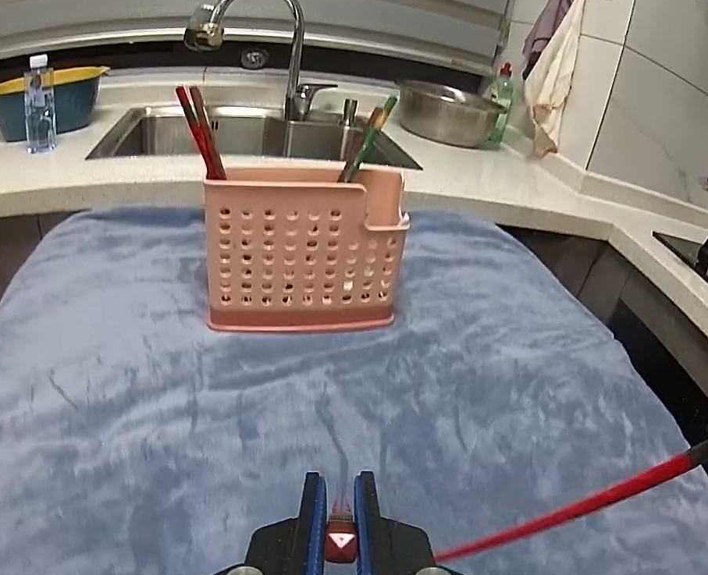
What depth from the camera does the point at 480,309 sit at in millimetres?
531

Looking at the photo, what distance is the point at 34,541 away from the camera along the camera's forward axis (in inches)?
8.69

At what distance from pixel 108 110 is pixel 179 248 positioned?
663 mm

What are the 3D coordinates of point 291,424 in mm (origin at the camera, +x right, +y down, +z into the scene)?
(-47, 103, 352)

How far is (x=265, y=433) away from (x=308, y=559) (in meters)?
0.271

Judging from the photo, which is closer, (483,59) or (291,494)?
(291,494)

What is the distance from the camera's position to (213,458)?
31.2cm

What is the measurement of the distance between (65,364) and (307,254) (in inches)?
9.37

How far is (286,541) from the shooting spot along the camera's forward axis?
0.089m

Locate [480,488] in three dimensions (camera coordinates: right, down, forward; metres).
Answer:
(0.096, 0.146, 0.325)

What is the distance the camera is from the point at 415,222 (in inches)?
27.97

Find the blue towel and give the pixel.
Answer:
(182, 400)

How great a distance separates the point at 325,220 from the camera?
1.345 ft

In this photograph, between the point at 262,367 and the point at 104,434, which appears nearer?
the point at 104,434

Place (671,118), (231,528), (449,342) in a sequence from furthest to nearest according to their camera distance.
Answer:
(671,118) → (449,342) → (231,528)

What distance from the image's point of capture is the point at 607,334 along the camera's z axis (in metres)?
0.534

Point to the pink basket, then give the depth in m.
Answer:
[302, 252], 0.419 m

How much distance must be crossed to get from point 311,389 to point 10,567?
10.62 inches

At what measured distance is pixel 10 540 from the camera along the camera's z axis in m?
0.215

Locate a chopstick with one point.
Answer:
(339, 544)
